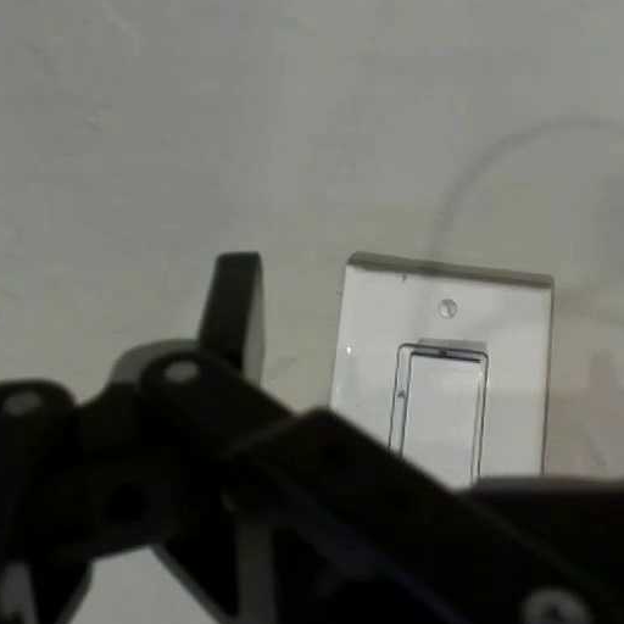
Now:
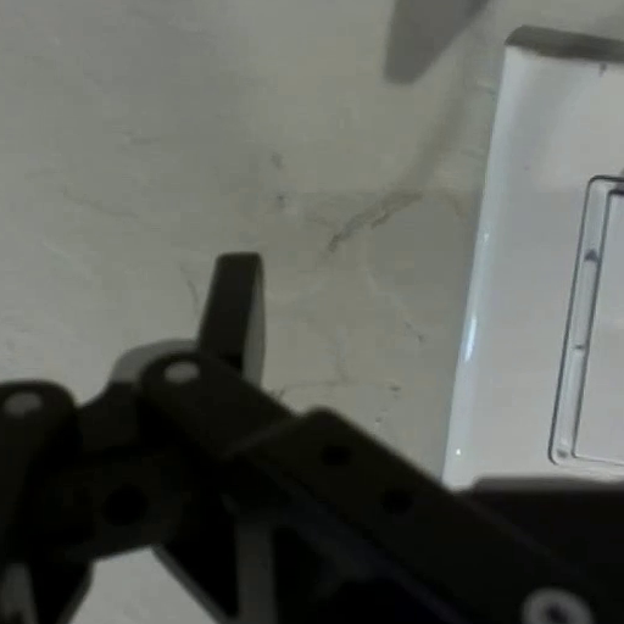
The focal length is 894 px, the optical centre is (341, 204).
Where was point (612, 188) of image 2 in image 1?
[412, 351]
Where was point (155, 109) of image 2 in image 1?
[126, 310]
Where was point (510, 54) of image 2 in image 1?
[349, 269]
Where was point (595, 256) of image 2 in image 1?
[403, 394]
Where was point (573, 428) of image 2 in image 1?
hidden
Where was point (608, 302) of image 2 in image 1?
[413, 423]
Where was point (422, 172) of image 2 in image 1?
[297, 345]
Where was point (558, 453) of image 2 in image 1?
hidden
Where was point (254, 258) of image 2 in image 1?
on the gripper
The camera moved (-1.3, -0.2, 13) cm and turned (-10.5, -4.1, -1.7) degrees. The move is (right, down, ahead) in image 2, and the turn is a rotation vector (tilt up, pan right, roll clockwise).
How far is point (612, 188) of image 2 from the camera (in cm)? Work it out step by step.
Same point in image 1: (412, 351)
Lens distortion: small
Corrected for the turn = (412, 351) rotated by (10.5, 4.1, 1.7) degrees = (474, 189)
Disparity in x = 474 - 612 = -138 px
Pixels from centre = 474 - 341 = 133 px
Depth = (focal length * move right - pixels from centre * move ahead) / disparity = (894 * (-1.3) - 133 * 13) / (-138) = (-1162.2 - 1729) / (-138) = -2891.2 / (-138) = 21.0 cm
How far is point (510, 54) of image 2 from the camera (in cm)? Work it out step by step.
Same point in image 1: (349, 269)
Lens distortion: small
Corrected for the turn = (349, 269) rotated by (10.5, 4.1, 1.7) degrees = (414, 106)
Disparity in x = 414 - 510 = -96 px
Pixels from centre = 414 - 341 = 73 px
Depth = (focal length * move right - pixels from centre * move ahead) / disparity = (894 * (-1.3) - 73 * 13) / (-96) = (-1162.2 - 949) / (-96) = -2111.2 / (-96) = 22.0 cm
